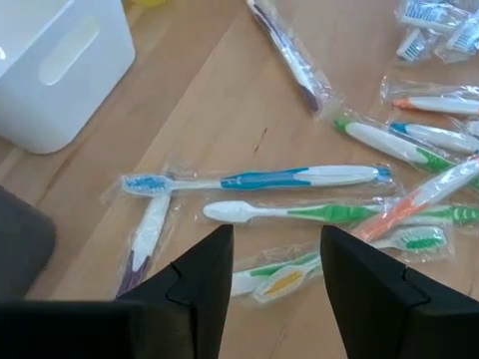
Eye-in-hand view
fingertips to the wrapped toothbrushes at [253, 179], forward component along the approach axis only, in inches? 4.4
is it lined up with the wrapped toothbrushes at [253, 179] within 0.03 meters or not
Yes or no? yes
